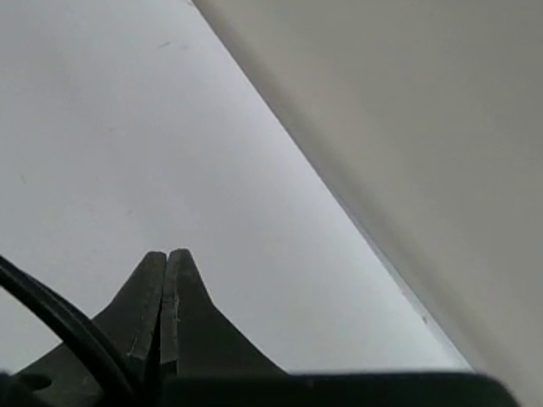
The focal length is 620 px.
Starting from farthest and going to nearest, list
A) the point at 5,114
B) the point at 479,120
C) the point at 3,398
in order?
the point at 5,114 → the point at 479,120 → the point at 3,398

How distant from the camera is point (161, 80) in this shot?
0.64m

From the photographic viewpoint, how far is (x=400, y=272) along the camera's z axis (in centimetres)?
62.8

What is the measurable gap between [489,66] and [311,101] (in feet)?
0.67

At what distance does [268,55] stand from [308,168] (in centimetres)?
13.3

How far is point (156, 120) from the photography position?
0.61 metres

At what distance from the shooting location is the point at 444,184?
55.9cm

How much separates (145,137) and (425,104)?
260 mm

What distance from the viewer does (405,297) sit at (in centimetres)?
60.9

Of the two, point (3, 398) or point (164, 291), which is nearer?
point (3, 398)

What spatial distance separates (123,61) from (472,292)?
411 mm

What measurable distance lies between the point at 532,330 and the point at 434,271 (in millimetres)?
98

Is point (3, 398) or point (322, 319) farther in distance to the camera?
point (322, 319)

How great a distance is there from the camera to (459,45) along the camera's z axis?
49.3 centimetres

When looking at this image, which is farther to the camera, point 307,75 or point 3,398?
point 307,75

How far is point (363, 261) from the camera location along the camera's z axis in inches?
24.15

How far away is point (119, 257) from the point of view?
52.3 cm

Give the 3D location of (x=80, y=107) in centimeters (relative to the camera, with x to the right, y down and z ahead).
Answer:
(-18.8, -9.4, 58.6)

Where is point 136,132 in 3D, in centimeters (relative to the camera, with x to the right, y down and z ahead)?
(-13.4, -7.0, 59.4)

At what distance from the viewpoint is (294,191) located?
2.055 ft

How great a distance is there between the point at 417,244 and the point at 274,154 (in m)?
0.17

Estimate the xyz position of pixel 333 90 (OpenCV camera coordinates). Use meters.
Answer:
(0.060, -0.112, 0.616)

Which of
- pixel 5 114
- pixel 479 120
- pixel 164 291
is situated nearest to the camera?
pixel 164 291
